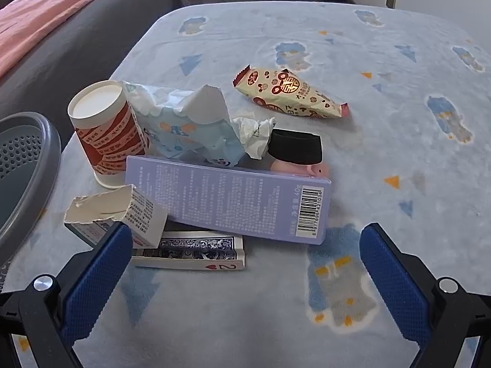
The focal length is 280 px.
Question: The gripper is over the red-and-white cup and must go to the snack wrapper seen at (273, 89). Which way across the image should it move, left or right?
Answer: Right

Question: To lose sight of the box seen at (88, 216) as quickly as possible by panning, which way should the camera go, left or right?
Answer: Right

Question: Starting at the middle of the photo, does the path to the red-and-white cup head towards or away from the left border?
Answer: Towards

Question: Would the camera flash's light be weaker by the time it reached the snack wrapper than at the red-and-white cup?
Answer: Yes

